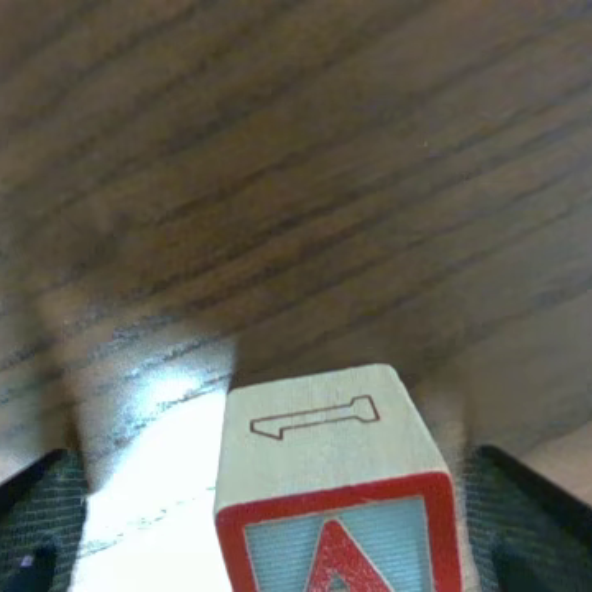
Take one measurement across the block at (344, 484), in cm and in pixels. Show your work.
Real size ≈ 2.8 cm
Opposite edges: (216, 495), (449, 475)
Apparent size = √((449 - 216)² + (495 - 475)²) = 234 px
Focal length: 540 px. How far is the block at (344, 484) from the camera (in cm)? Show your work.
Distance = focal length × real size / apparent size = 540 × 2.8 / 234 = 6.5 cm
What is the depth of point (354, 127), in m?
0.079
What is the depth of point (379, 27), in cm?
7.5
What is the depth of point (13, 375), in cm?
9.1
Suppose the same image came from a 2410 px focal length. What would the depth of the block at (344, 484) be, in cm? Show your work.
Distance = focal length × real size / apparent size = 2410 × 2.8 / 234 = 28.8 cm
